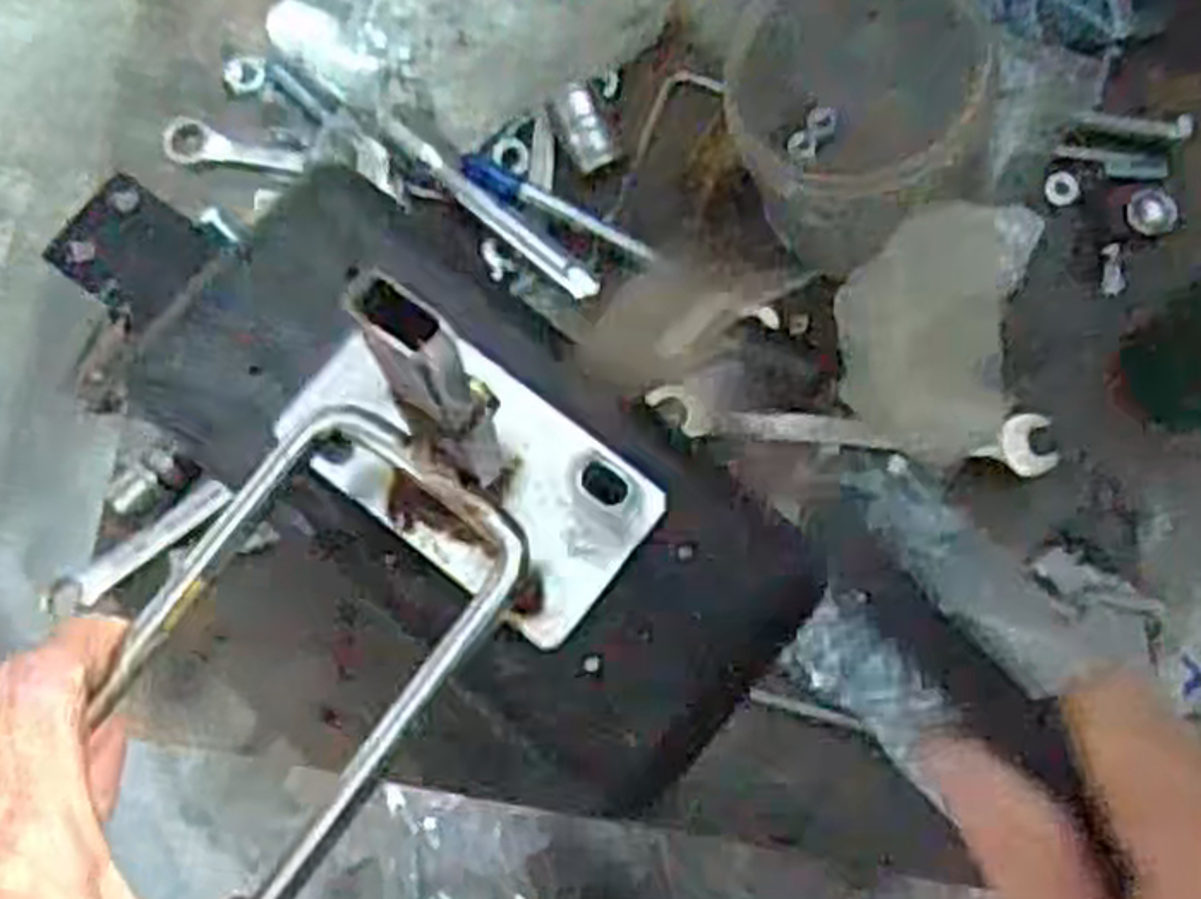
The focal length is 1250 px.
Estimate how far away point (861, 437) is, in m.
0.510
